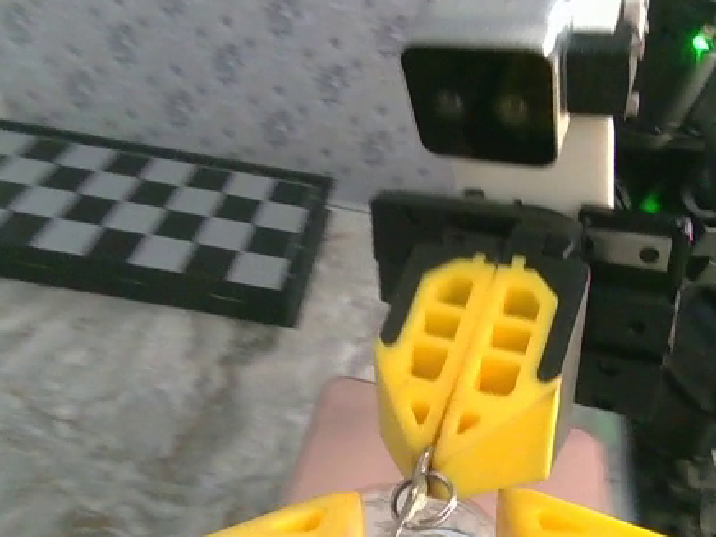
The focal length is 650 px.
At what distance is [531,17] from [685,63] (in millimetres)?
100

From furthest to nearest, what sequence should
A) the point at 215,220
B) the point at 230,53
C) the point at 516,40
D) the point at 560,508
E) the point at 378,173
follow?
the point at 378,173, the point at 230,53, the point at 215,220, the point at 516,40, the point at 560,508

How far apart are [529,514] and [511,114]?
119 mm

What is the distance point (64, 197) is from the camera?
1.948ft

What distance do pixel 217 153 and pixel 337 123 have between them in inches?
6.15

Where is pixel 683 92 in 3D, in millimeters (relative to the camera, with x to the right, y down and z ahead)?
(120, -65, 228)

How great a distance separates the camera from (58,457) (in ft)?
1.447

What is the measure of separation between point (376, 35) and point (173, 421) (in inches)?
16.90

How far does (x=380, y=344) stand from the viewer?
6.82 inches

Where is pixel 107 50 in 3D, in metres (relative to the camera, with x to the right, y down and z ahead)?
(-0.273, -0.239, 0.738)

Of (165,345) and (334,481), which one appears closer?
(334,481)

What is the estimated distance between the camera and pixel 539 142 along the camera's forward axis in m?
0.174

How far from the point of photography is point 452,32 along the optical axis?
0.161 meters

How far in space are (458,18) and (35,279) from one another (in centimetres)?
50.0

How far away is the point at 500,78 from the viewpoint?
163mm

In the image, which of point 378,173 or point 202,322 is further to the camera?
point 378,173

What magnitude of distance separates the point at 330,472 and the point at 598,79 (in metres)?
0.261

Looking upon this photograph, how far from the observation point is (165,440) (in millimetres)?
458

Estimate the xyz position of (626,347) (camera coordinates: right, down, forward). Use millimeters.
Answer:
(87, 26, 202)

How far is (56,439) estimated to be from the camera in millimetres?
452

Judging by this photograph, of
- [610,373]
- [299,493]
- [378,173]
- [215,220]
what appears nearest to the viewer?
[610,373]

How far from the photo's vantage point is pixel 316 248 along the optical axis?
605 mm

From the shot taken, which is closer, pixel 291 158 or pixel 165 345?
pixel 165 345
